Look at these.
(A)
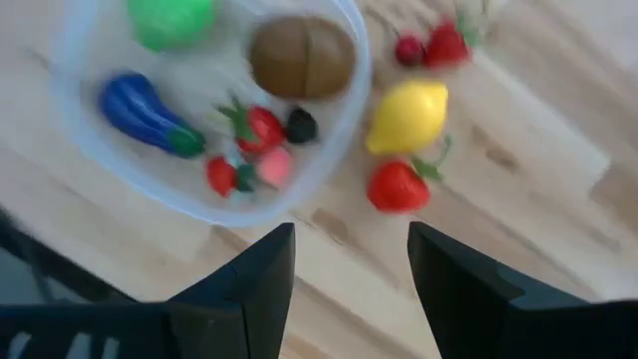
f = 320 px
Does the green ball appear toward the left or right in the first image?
left
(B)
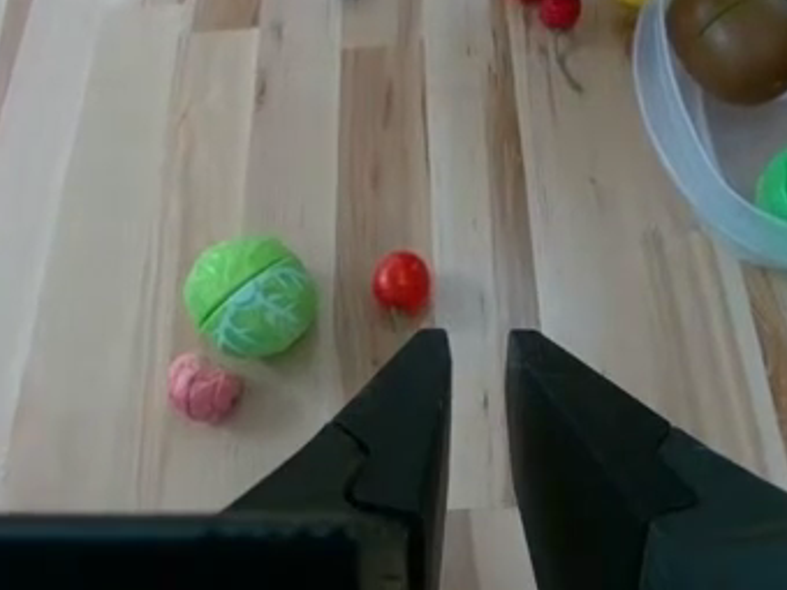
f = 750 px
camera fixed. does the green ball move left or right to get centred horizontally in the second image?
right
